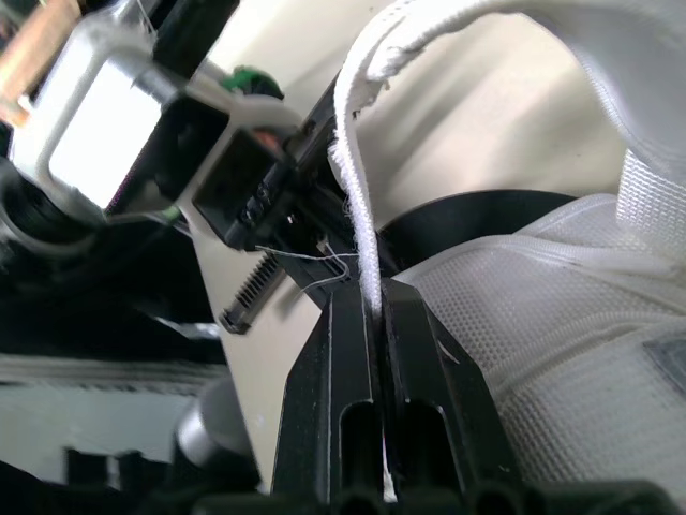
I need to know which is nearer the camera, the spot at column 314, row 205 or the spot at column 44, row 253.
The spot at column 314, row 205.
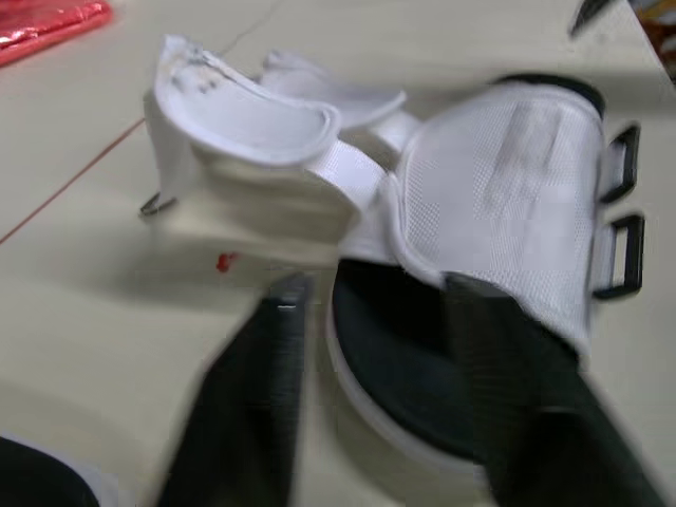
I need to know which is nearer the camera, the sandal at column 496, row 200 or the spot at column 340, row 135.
The sandal at column 496, row 200.
